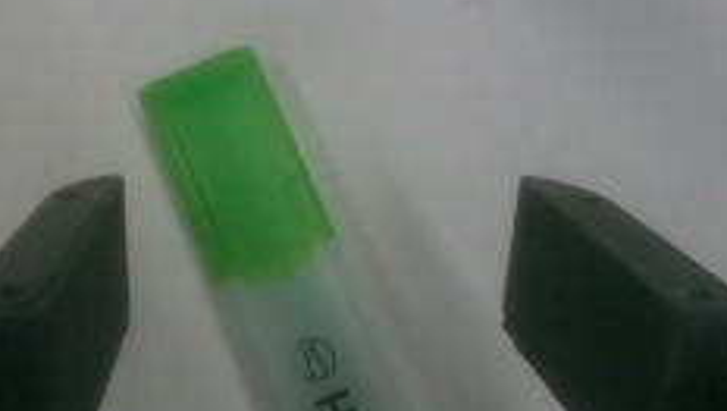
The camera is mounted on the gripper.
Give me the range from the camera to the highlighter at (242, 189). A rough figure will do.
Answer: 12 centimeters
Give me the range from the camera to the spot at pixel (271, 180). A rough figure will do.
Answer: 12 centimeters
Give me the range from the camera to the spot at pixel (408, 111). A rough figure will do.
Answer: 14 centimeters
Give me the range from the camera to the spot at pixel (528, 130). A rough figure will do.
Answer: 14 centimeters
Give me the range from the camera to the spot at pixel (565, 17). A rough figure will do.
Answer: 15 centimeters
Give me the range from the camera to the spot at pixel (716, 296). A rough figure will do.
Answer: 7 centimeters
